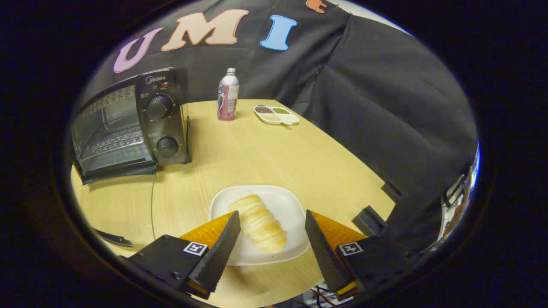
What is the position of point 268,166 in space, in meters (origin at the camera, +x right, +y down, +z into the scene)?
(-0.018, 0.016, 0.295)

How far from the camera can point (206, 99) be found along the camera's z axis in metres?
0.569

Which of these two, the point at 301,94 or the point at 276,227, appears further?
the point at 301,94

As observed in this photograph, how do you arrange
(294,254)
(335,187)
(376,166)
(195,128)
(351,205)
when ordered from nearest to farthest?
(294,254), (351,205), (335,187), (195,128), (376,166)

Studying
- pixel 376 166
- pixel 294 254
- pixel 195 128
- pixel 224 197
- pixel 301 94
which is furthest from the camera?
pixel 301 94

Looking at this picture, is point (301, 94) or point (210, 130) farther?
point (301, 94)

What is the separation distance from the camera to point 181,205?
0.580 feet

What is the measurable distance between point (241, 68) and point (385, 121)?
2.580 ft

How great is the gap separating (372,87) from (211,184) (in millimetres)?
848

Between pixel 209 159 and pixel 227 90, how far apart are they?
262mm

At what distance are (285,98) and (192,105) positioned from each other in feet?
1.793

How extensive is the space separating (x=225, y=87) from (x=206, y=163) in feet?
0.917

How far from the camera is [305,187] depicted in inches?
10.47

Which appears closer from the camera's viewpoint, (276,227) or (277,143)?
(276,227)

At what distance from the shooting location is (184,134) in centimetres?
19.4

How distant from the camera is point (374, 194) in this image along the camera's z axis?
28.1cm

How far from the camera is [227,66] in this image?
487mm

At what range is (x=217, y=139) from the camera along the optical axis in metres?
0.337

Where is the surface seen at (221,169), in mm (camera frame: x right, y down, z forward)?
(-108, 23, 260)

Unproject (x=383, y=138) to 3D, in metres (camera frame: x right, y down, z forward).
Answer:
(0.563, -0.124, 0.573)

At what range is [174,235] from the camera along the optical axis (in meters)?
0.130

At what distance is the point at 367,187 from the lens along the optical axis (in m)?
0.298

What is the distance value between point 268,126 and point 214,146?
0.200 m
